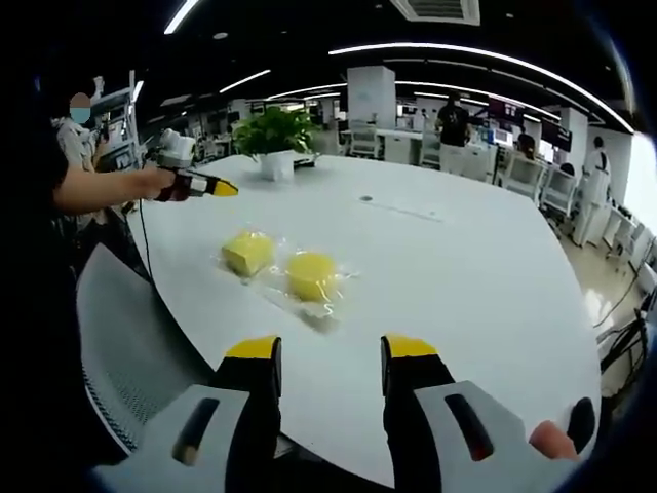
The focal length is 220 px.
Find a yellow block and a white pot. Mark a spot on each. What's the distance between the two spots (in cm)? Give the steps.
Yellow block: pixel (311, 271), depth ≈ 32.7 cm
White pot: pixel (277, 164), depth ≈ 84.4 cm
Offset in the image plane ≈ 41.4 cm
Depth offset = 84.4 − 32.7 = 51.7 cm
Distance = √(offset in the image plane² + depth offset²) = √(41.4² + 51.7²) = 66.2 cm
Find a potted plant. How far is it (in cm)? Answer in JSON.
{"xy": [268, 138], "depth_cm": 73.4}
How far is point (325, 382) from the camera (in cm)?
21.4
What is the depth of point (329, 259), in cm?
34.8
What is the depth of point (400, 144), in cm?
285.2
